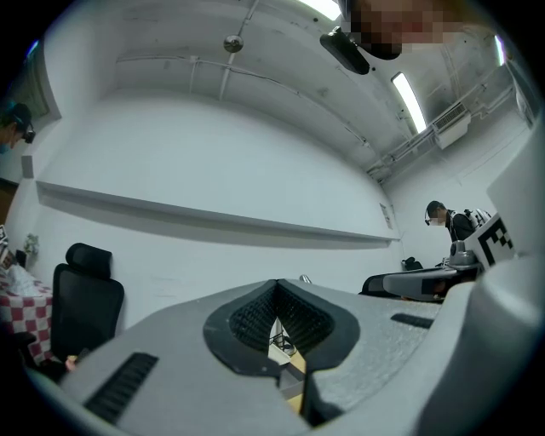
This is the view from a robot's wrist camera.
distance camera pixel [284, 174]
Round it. 123 cm.
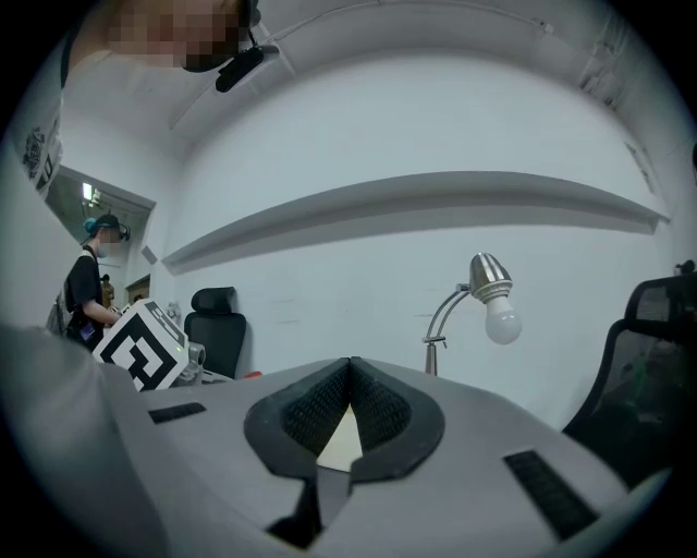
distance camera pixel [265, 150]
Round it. 81 cm.
